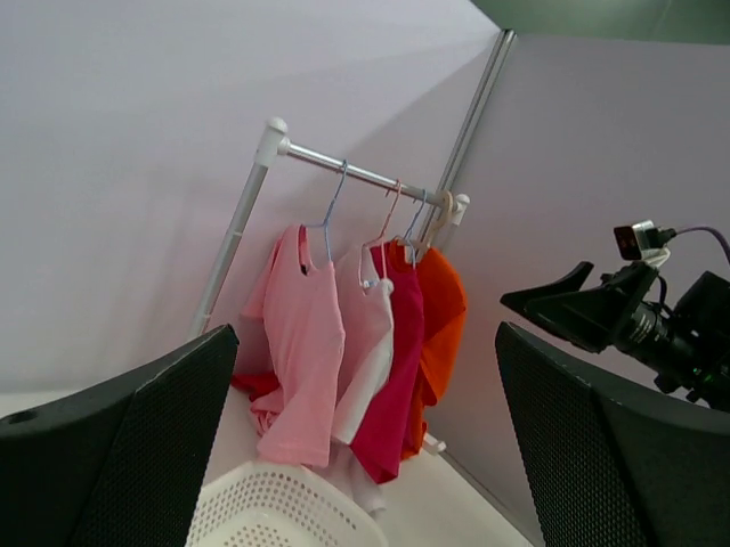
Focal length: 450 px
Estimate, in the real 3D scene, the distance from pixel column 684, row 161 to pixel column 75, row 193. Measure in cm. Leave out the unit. 99.7
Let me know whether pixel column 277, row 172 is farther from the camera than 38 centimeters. Yes
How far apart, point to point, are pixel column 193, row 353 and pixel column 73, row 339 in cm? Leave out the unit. 76.6
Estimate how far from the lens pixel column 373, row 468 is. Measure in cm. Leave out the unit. 68.0
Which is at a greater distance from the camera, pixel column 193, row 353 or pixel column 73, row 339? pixel column 73, row 339
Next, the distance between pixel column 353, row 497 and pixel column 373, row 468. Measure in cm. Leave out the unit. 7.5
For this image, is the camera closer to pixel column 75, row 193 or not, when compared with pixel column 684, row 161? Yes
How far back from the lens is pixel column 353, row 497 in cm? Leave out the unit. 71.1
